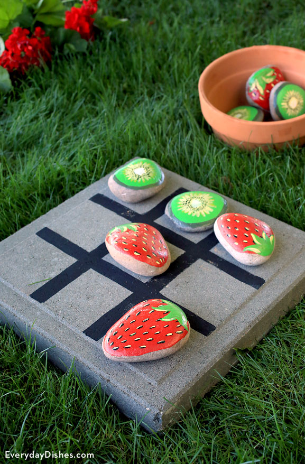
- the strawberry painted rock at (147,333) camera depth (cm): 86
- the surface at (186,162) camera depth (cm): 120
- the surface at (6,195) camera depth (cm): 113
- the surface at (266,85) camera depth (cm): 120
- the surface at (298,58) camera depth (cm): 124
